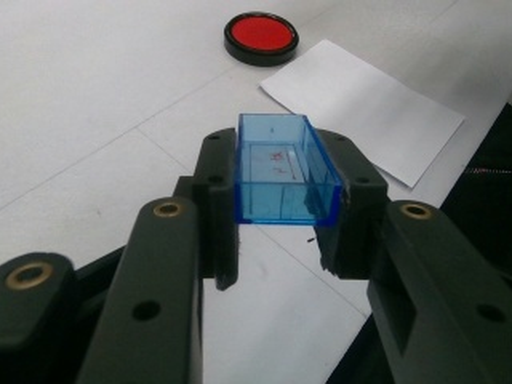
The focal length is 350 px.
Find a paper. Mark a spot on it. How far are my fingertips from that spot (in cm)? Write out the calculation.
Where the fingertips would meet: pixel (265, 177), depth ≈ 10.8 cm
Paper: pixel (356, 103), depth ≈ 29.0 cm
Ahead = object depth − fingertip depth = 29.0 − 10.8 = 18.2 cm
Right of the fingertips ≈ 8.4 cm
Down from the fingertips ≈ -7.0 cm
Total distance = √(ahead² + right² + down²) = √(18.2² + 8.4² + (-7.0)²) = 21.2 cm
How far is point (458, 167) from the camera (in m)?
0.261
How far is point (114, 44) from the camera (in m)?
0.307
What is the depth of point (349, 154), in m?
0.103
